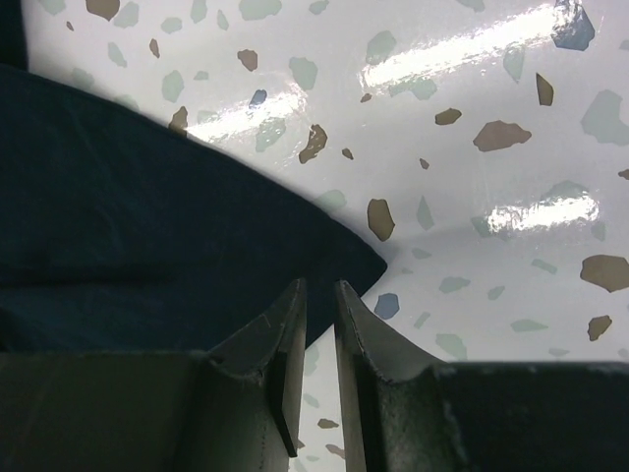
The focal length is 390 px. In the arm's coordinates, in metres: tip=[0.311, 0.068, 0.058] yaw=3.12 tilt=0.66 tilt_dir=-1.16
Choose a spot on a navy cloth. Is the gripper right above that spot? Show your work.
Navy cloth: at (142, 241)
Spot straight below the gripper: (347, 254)
Offset right in the picture: about -0.121 m
Offset up in the picture: about -0.003 m
Picture right, in the arm's axes = (cos(yaw), sin(yaw)) = (cos(3.12), sin(3.12)) = (-1.000, 0.022)
Picture up, in the arm's axes = (-sin(yaw), cos(yaw)) = (-0.022, -1.000)
Move = offset right * picture right + offset up * picture up = -0.121 * (-1.000, 0.022) + (-0.003) * (-0.022, -1.000) = (0.121, 0.000) m
Goal = tip + move = (0.311, 0.068) + (0.121, 0.000) = (0.432, 0.068) m
Distance to move = sqrt(0.121^2 + 0.000^2) = 0.121 m
Lined up (within 0.02 m)? 0.121 >= 0.02, so no
